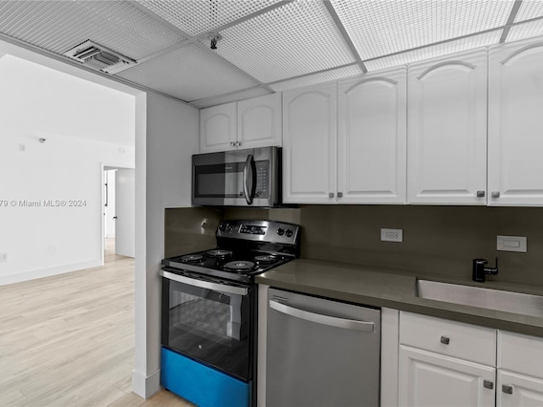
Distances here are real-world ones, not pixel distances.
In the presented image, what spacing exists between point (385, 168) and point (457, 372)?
1.05 metres

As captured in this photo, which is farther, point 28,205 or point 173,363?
point 28,205

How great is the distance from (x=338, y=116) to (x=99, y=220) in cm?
547

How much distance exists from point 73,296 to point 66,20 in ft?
12.5

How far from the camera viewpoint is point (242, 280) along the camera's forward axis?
1769mm

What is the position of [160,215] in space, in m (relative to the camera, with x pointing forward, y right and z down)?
(2.20, -0.82, 0.09)

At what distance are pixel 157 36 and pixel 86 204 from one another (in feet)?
16.9

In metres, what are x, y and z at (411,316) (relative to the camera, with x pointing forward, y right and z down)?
(1.37, 0.64, 0.52)

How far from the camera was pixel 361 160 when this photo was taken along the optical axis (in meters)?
1.82

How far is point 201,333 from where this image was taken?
1.97 metres

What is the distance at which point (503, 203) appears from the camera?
1.46 m

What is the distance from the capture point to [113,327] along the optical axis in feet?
10.2

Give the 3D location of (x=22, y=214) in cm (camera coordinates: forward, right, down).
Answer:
(473, -396, 18)

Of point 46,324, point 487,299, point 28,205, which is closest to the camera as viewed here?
point 487,299

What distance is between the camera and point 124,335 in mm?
2921

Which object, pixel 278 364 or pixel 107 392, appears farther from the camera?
pixel 107 392

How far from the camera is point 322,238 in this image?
2.26 metres

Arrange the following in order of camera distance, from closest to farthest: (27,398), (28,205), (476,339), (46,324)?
(476,339) < (27,398) < (46,324) < (28,205)

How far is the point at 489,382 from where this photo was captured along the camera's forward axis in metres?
1.23

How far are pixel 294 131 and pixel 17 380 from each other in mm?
2705

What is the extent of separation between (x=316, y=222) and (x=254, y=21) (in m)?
1.41

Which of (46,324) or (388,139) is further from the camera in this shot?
(46,324)

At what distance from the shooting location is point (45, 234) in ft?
16.3
